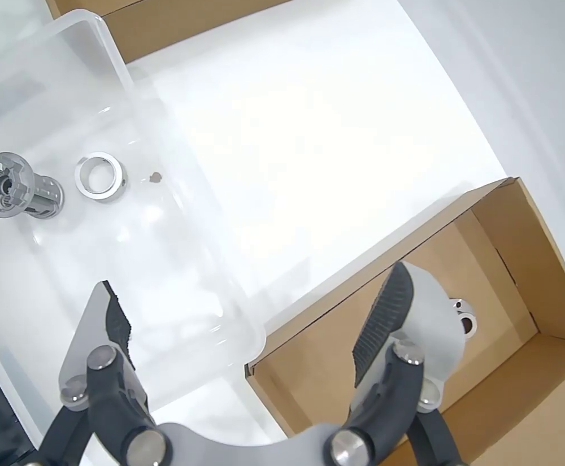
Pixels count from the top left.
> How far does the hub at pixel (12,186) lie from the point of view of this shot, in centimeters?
21.4
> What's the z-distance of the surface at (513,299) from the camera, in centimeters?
31.9
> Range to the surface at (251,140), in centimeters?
30.3
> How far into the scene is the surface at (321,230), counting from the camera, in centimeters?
30.4
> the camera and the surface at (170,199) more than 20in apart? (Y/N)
N
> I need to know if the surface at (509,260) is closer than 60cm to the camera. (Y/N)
Y
